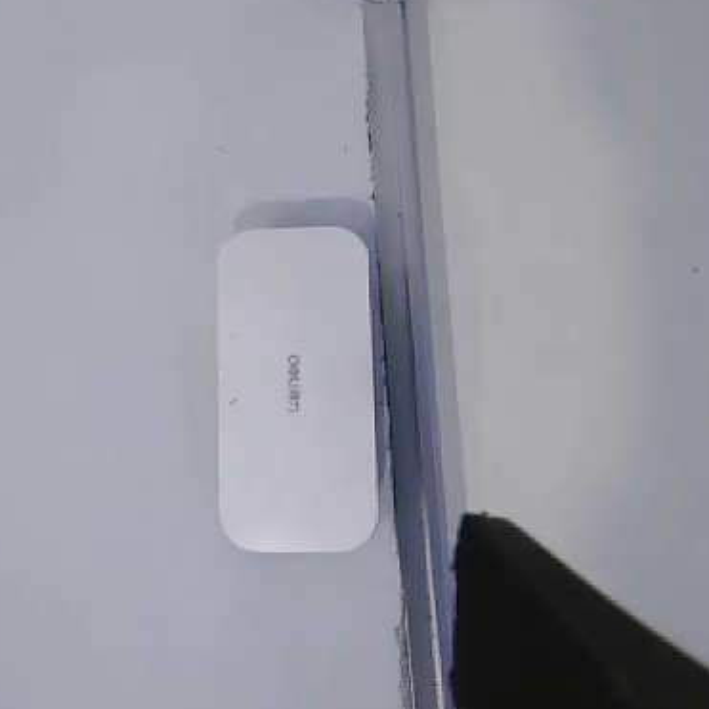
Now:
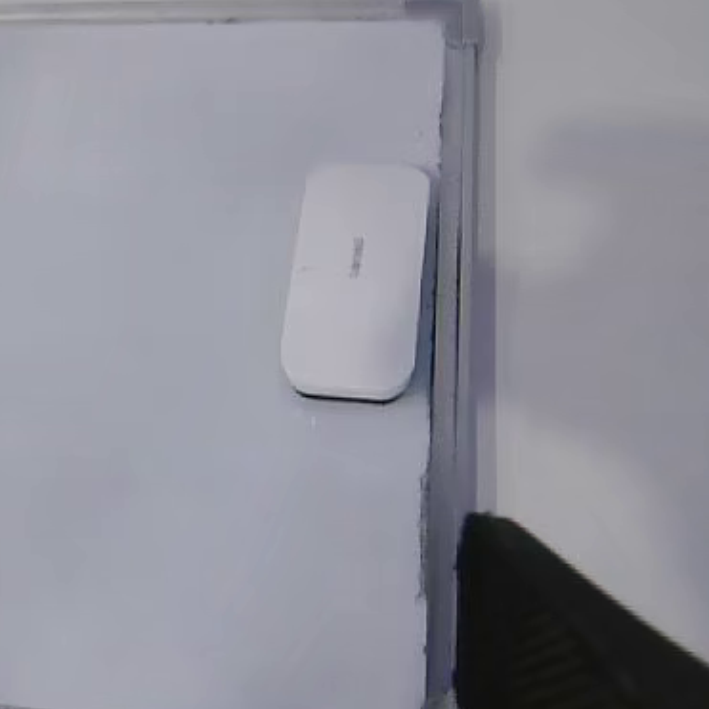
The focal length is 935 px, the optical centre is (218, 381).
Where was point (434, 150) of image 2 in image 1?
[365, 171]
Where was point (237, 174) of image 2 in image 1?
[126, 230]
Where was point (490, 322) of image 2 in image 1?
[454, 413]
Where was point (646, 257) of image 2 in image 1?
[630, 305]
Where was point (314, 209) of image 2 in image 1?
[232, 308]
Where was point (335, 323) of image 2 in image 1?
[279, 473]
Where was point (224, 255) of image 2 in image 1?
[129, 351]
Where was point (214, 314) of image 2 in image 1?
[132, 436]
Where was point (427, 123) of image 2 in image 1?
[352, 130]
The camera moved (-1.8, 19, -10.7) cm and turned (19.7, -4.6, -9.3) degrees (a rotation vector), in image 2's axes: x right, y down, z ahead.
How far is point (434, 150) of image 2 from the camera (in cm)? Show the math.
Match in image 1: (365, 171)
Lens distortion: small
Corrected for the turn = (365, 171) rotated by (-19.7, 4.6, 9.3) degrees = (447, 527)
Disparity in y = 527 - 150 = 377 px
Pixels from centre = 527 - 381 = 146 px
Depth = (focal length * move down - pixels from centre * move ahead) / disparity = (935 * 19 - 146 * (-10.7)) / 377 = (17765 - (-1562.2)) / 377 = 19327.2 / 377 = 51.3 cm
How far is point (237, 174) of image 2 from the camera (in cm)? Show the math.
Match in image 1: (126, 230)
Lens distortion: small
Corrected for the turn = (126, 230) rotated by (-19.7, 4.6, 9.3) degrees = (201, 547)
Disparity in y = 547 - 174 = 373 px
Pixels from centre = 547 - 381 = 166 px
Depth = (focal length * move down - pixels from centre * move ahead) / disparity = (935 * 19 - 166 * (-10.7)) / 373 = (17765 - (-1776.2)) / 373 = 19541.2 / 373 = 52.4 cm
